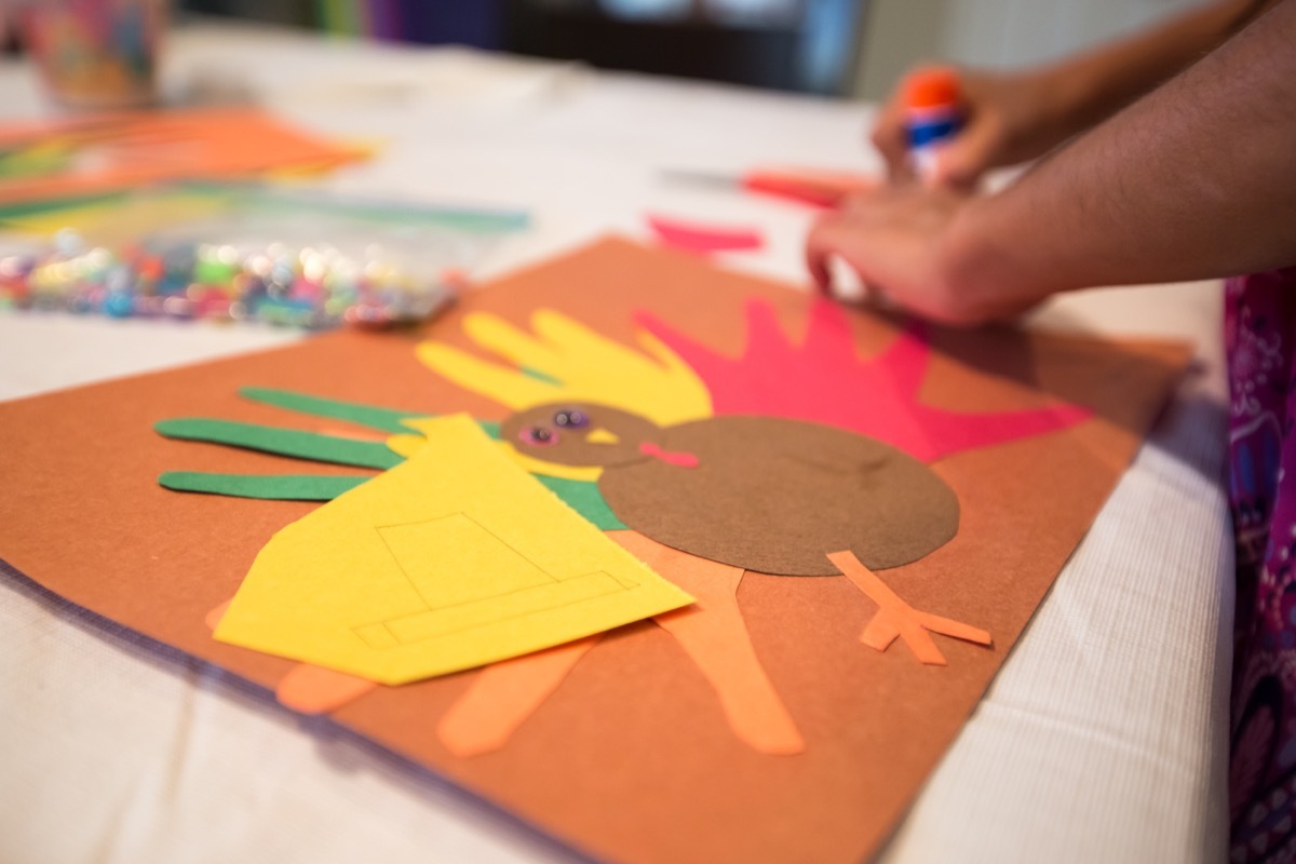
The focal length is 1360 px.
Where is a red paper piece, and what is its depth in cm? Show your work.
Pixel: (849, 387)
Opposite edges: (639, 324), (1087, 417)
Size in pixels = √((1087 − 639)² + (417 − 324)²) = 458 px
Physical size ≈ 15.2 cm
Depth = focal length × physical size / size in pixels = 1360 × 15.2 / 458 = 45.1 cm
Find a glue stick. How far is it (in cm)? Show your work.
Pixel: (931, 117)
Opposite edges: (922, 181), (935, 69)
Size in pixels = √((935 − 922)² + (181 − 69)²) = 113 px
Physical size ≈ 5.0 cm
Depth = focal length × physical size / size in pixels = 1360 × 5.0 / 113 = 60.2 cm
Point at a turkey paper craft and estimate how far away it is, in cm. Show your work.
Pixel: (657, 494)
Opposite edges: (171, 487), (1084, 416)
Size in pixels = √((1084 − 171)² + (487 − 416)²) = 916 px
Physical size ≈ 26.4 cm
Depth = focal length × physical size / size in pixels = 1360 × 26.4 / 916 = 39.2 cm
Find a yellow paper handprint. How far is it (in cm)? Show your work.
Pixel: (571, 369)
Opposite edges: (419, 346), (706, 390)
Size in pixels = √((706 − 419)² + (390 − 346)²) = 290 px
Physical size ≈ 9.7 cm
Depth = focal length × physical size / size in pixels = 1360 × 9.7 / 290 = 45.5 cm
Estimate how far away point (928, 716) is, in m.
0.311
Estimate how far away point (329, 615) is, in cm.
32.0
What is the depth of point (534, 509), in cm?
36.2
